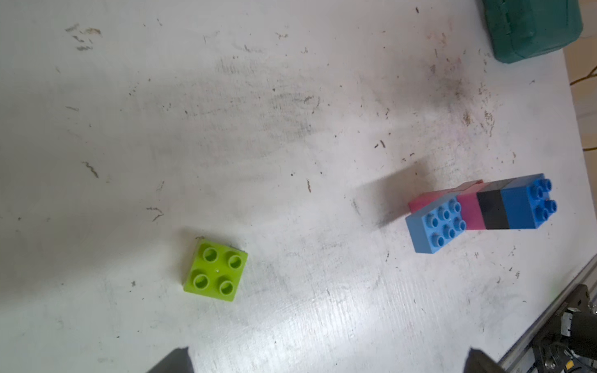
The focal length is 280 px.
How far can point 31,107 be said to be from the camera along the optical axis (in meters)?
0.177

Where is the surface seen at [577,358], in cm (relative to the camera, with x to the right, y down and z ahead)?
(42.9, 24.7, 35.7)

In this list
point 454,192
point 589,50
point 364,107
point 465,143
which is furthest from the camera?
point 589,50

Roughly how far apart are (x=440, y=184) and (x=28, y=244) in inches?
13.76

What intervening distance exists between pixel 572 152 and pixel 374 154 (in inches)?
19.08

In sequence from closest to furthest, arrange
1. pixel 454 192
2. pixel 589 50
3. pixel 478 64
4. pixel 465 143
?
pixel 454 192, pixel 465 143, pixel 478 64, pixel 589 50

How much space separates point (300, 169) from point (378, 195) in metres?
0.087

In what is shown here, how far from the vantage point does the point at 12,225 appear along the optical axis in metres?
0.165

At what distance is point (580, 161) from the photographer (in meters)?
0.481

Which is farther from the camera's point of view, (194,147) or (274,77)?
(274,77)

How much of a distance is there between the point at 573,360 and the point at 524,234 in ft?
0.677

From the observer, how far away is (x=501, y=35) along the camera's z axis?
0.369 meters

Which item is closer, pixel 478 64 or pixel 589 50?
pixel 478 64

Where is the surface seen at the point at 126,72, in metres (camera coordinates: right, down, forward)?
(-0.111, -0.069, 0.199)

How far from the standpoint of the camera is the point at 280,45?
9.74 inches

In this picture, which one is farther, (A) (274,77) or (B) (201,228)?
(A) (274,77)

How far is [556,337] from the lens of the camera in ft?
1.174

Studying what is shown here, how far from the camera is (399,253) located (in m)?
0.270

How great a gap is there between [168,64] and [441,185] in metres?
0.289

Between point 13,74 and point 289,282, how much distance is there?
20.5 centimetres

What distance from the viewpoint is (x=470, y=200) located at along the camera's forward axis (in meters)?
0.231

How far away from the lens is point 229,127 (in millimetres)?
220

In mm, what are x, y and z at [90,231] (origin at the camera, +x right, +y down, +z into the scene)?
(-123, 26, 177)
